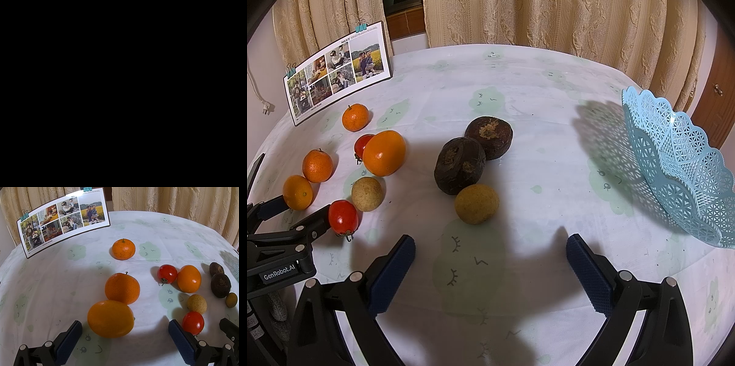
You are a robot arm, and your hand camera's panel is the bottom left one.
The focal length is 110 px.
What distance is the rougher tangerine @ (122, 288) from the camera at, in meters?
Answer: Approximately 0.107 meters.
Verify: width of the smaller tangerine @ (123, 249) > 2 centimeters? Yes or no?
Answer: yes
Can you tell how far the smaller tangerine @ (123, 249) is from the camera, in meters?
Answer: Roughly 0.161 meters.
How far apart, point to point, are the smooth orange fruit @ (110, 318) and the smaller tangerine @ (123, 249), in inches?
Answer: That's roughly 4.6 inches.
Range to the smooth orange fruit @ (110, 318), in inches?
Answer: Estimated at 3.4 inches.
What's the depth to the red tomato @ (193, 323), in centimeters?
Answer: 9.1 centimeters.
